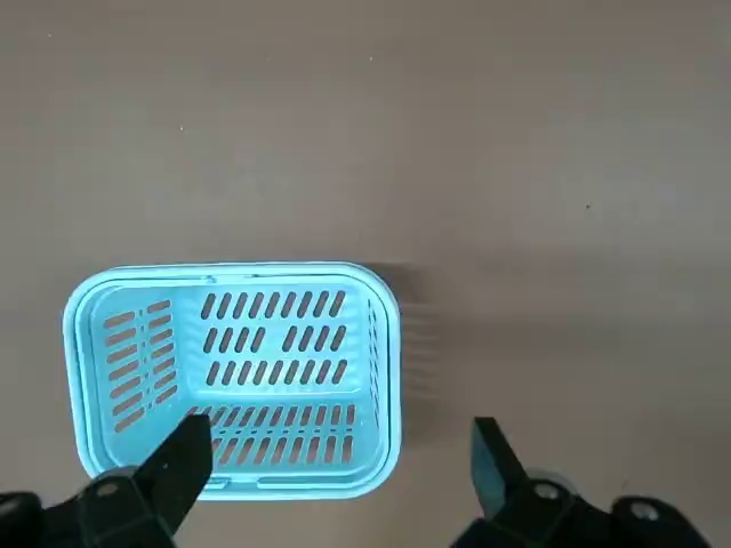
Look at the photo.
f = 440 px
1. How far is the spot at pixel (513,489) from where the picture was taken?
From the viewpoint of this photo, the spot at pixel (513,489) is 10.3 cm away.
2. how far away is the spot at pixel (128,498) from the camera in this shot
The camera sees the spot at pixel (128,498) at a depth of 9.4 cm.
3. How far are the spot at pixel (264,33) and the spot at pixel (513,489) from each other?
The segment joining the spot at pixel (264,33) and the spot at pixel (513,489) has a length of 59.9 cm.
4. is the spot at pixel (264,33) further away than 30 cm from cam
yes
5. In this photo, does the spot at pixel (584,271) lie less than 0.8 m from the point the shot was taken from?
yes
